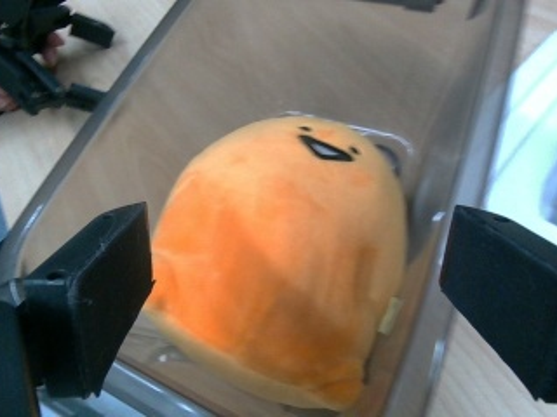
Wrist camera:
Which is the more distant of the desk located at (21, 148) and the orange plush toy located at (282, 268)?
The desk
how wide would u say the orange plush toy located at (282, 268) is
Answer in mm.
114 mm
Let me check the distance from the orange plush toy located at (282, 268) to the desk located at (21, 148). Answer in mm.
325 mm
